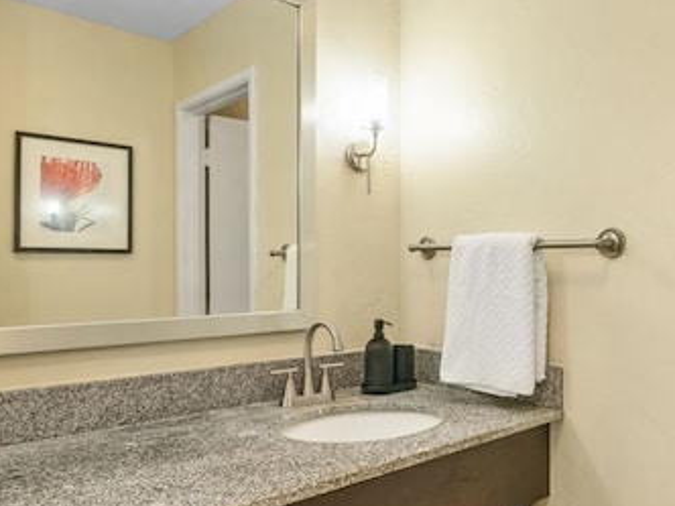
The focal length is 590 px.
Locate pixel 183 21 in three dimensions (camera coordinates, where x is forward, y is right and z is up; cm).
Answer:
(155, -36, 56)

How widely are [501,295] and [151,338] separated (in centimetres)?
82

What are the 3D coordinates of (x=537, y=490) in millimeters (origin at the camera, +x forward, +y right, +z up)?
(1355, 489, -583)

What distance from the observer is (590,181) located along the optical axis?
1.32 metres

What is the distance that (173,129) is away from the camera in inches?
60.4

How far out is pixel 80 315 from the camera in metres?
1.38

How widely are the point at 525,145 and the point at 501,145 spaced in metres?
0.08

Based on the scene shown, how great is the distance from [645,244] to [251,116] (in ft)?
3.45

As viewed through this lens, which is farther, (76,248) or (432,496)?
(76,248)

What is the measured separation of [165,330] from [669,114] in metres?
1.23

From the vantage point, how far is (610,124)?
1.27 metres

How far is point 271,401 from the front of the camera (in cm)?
158

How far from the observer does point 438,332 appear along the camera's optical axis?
1.73m

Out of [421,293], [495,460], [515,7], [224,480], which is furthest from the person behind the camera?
[421,293]

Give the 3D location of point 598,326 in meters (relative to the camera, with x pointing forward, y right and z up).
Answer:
(1.29, 0.61, -0.17)

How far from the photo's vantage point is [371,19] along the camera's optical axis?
182cm

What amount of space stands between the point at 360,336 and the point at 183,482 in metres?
0.85

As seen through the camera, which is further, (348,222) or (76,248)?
(348,222)

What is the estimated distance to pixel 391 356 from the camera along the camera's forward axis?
163cm

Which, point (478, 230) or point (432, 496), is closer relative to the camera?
point (432, 496)

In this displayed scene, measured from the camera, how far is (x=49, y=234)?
1.39m

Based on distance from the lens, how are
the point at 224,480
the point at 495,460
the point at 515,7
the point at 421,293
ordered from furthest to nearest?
1. the point at 421,293
2. the point at 515,7
3. the point at 495,460
4. the point at 224,480

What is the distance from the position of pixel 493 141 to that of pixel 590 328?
1.88ft
